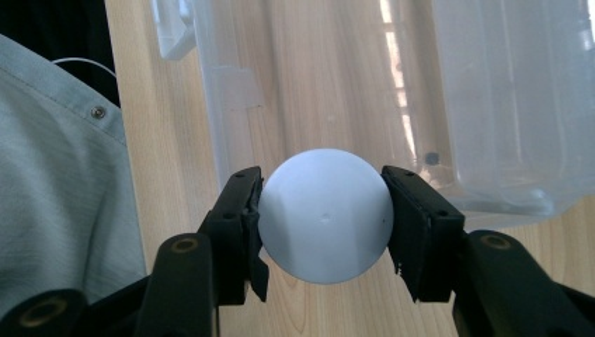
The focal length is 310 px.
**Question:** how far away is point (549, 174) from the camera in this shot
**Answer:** Approximately 256 mm.

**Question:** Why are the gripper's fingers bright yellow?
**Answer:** They aren't yellow; they're black.

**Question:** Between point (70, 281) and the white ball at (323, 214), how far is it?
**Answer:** Approximately 292 mm.

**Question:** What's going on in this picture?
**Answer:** A black gripper holds a round white object above a wood-grain surface, next to a clear plastic container and some light blue-grey fabric.

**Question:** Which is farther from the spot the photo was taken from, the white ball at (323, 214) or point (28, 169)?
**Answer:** Point (28, 169).

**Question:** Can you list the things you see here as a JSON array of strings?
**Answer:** ["round white object", "black gripper", "clear plastic container", "wooden surface", "light blue-grey fabric"]

